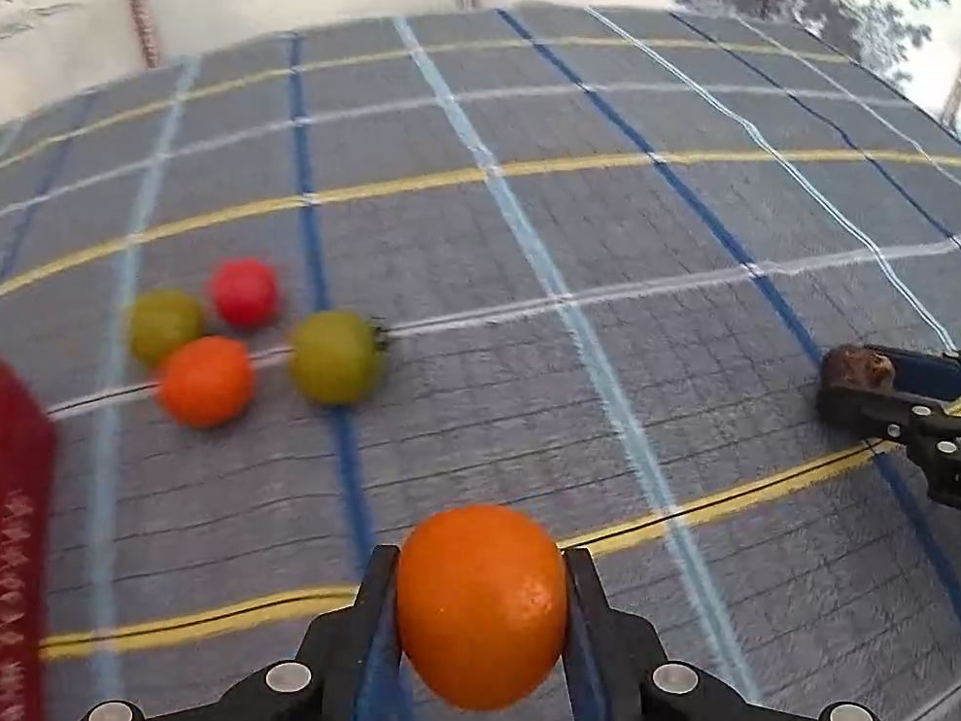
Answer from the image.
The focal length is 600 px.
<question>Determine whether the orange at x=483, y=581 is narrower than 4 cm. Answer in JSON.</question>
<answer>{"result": true}</answer>
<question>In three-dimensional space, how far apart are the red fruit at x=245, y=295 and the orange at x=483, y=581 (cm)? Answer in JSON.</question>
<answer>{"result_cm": 18.7}</answer>
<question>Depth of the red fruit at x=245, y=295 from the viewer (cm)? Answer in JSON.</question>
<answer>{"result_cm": 23.3}</answer>
